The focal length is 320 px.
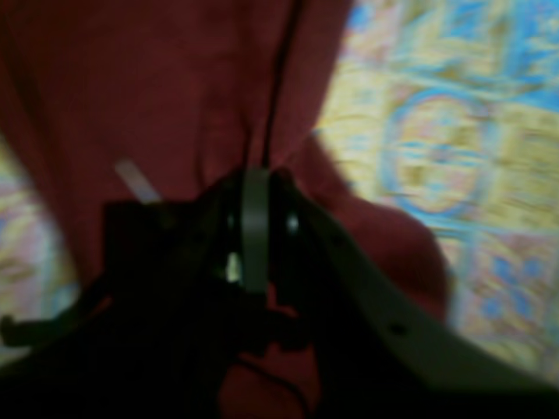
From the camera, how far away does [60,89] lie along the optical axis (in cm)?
13.0

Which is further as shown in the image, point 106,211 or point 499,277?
point 499,277

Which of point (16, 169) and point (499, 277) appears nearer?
point (16, 169)

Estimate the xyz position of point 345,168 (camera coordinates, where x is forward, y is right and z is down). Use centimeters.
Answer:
(20.0, 4.1, -2.5)

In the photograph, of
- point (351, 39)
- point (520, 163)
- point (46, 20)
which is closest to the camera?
point (46, 20)

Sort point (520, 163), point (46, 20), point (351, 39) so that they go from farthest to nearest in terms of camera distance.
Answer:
1. point (520, 163)
2. point (351, 39)
3. point (46, 20)

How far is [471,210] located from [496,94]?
0.270 feet

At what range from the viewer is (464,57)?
21.7cm

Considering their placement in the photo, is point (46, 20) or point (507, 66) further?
point (507, 66)

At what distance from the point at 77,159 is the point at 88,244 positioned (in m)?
0.039

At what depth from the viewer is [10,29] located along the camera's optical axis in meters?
0.123

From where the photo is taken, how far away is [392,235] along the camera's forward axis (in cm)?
20.2

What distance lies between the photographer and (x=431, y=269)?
21.7 cm

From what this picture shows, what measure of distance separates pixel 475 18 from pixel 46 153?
26.5 centimetres

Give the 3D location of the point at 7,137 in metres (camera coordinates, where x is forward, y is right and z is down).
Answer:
(0.133, -0.119, -0.031)

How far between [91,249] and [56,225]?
2.1cm

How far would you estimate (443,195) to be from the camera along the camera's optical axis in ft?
0.737

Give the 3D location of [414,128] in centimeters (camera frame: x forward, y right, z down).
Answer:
(21.1, 8.7, -5.3)

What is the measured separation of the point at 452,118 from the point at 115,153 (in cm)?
20.8

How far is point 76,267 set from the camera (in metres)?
0.145

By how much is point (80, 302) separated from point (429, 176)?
21.9cm

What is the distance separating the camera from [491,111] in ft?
0.750

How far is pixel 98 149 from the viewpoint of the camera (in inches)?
5.41
